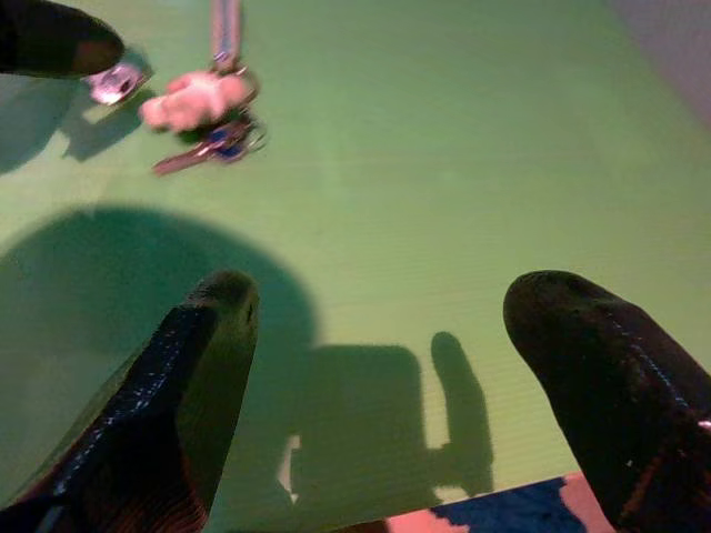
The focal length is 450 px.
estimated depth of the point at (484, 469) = 6.7 inches
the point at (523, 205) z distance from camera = 9.3 inches
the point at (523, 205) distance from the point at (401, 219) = 2.8 inches
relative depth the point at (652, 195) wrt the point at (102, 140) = 1.8 inches
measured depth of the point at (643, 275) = 9.0 inches
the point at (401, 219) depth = 8.6 inches
